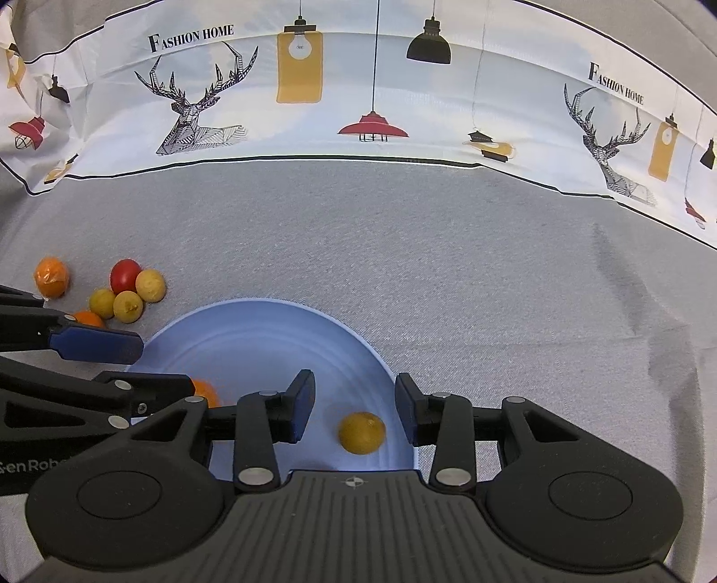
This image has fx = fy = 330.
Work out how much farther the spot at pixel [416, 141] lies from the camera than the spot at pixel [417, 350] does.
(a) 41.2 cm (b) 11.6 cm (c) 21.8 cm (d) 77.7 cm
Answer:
b
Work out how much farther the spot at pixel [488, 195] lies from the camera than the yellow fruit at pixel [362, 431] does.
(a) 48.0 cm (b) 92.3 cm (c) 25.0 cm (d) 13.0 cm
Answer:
d
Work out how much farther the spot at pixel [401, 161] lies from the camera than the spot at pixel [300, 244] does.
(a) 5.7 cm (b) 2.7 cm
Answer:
a
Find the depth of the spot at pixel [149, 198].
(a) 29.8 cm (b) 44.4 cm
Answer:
a
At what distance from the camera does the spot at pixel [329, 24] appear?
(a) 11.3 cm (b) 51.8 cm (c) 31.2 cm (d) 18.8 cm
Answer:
c
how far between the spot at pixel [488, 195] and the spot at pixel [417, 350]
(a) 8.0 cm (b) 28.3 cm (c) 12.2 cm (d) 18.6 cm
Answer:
d
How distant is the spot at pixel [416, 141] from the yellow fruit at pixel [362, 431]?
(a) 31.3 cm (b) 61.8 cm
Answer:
a
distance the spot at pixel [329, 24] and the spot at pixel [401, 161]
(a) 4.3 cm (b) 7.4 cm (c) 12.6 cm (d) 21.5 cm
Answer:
d
